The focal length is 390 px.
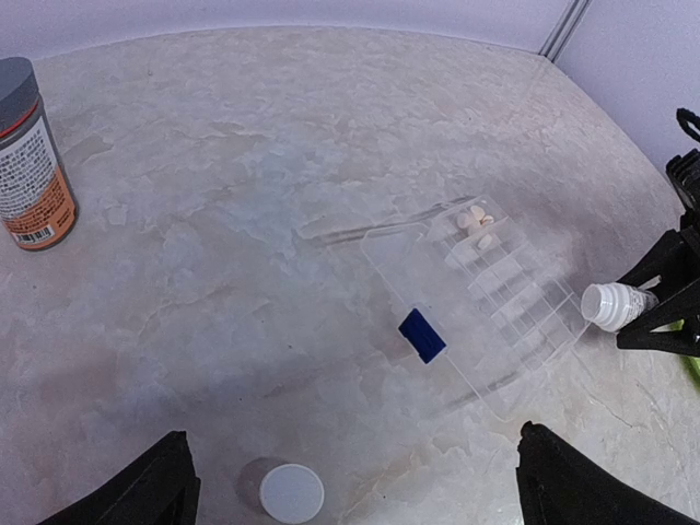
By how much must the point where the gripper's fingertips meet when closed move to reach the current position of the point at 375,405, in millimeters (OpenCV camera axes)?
(12, 24, 99)

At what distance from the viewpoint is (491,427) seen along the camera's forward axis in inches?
7.88

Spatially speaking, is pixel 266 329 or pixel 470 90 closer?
pixel 266 329

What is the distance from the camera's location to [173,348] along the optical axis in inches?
7.18

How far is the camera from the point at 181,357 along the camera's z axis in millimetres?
181

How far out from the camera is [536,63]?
1.933 ft

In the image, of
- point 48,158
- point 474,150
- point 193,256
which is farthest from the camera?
point 474,150

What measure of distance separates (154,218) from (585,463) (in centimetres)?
24.5

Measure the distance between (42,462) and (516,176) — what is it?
420 mm

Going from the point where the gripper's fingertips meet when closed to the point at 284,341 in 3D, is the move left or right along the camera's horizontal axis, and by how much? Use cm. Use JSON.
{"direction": "left", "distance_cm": 3.7}

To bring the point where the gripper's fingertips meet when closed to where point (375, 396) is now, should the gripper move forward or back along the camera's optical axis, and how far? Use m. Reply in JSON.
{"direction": "forward", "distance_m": 0.102}

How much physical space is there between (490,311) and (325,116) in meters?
0.210

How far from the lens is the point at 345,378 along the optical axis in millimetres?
198

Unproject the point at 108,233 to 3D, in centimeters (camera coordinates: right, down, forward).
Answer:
(-15.0, -1.8, 20.7)

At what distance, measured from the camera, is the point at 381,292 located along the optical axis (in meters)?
0.234

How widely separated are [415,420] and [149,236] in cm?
18.7

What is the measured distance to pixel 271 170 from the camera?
10.55 inches

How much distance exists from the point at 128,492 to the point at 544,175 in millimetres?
415

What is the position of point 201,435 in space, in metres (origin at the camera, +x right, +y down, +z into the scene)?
(-0.071, 0.082, 0.163)

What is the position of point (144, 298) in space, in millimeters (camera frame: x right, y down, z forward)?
(-114, 19, 192)

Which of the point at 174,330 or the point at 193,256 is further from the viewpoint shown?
the point at 193,256

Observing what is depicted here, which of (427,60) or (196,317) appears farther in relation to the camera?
(427,60)

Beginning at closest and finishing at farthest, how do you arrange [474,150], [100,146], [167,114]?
[100,146] < [167,114] < [474,150]

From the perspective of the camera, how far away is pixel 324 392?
0.626ft

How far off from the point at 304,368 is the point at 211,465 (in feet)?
0.228

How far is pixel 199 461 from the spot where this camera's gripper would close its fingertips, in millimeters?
104

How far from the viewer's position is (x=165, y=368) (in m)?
0.176
